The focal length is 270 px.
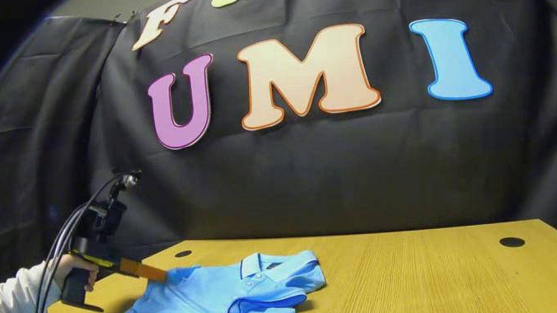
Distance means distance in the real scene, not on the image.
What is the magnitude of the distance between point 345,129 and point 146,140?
661 mm

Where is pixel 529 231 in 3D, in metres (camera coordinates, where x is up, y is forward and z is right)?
(-0.154, 0.364, 0.544)

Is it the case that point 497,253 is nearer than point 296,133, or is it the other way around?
point 497,253

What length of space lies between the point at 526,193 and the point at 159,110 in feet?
3.625

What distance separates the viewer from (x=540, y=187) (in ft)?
1.379

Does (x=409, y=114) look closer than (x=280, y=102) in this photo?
Yes

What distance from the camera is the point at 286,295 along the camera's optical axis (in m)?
0.314

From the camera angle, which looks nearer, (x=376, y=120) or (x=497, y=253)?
(x=497, y=253)

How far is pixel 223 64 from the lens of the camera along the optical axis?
0.749 metres

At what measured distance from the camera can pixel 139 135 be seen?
0.857 meters

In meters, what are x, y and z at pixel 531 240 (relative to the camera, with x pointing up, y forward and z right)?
(-0.161, 0.317, 0.494)

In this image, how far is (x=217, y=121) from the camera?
2.465ft

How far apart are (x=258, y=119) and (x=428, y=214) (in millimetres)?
512

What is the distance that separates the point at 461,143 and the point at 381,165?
205 millimetres

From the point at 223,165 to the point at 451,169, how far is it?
1.962 feet

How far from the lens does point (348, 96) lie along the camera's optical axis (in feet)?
2.023

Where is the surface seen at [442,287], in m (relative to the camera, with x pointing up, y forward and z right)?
(-0.205, 0.275, 0.226)

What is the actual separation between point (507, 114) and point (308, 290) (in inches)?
24.93

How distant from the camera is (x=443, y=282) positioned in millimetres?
288

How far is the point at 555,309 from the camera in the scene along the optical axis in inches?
4.87

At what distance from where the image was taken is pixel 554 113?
40.3cm
